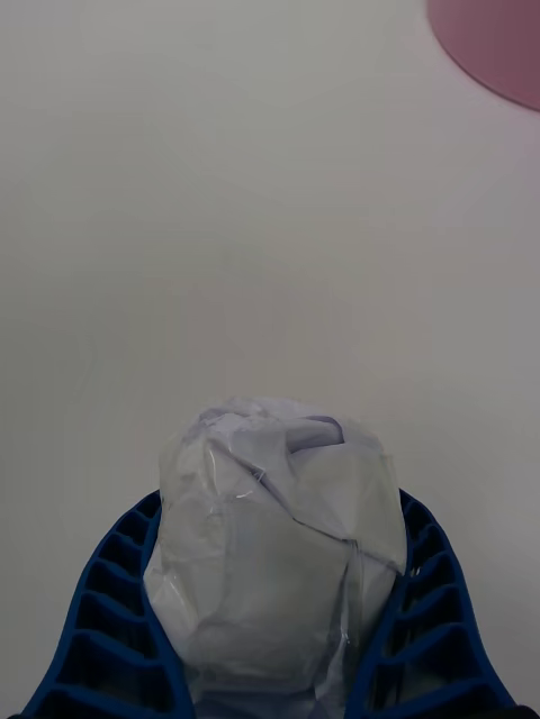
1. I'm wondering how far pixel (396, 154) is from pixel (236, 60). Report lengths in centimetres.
A straight line from pixel (236, 60) to pixel (396, 154) would be 10.9cm long.
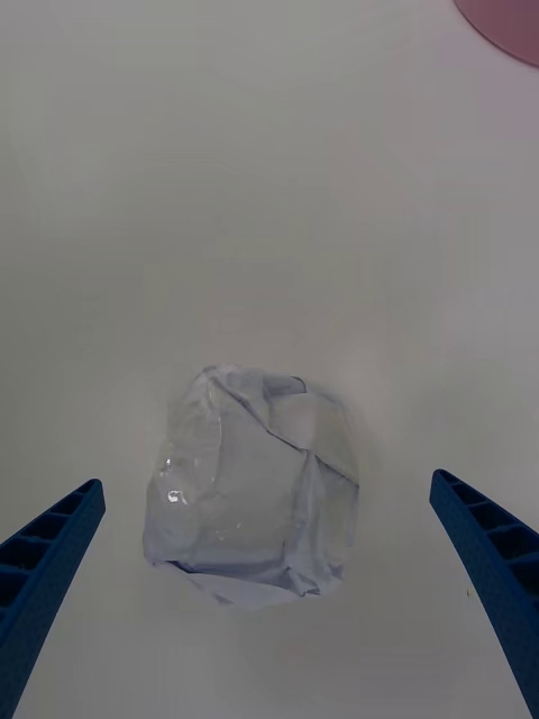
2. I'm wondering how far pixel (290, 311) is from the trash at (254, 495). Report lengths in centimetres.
A straight line from the trash at (254, 495) to pixel (290, 311) would be 9.8cm long.
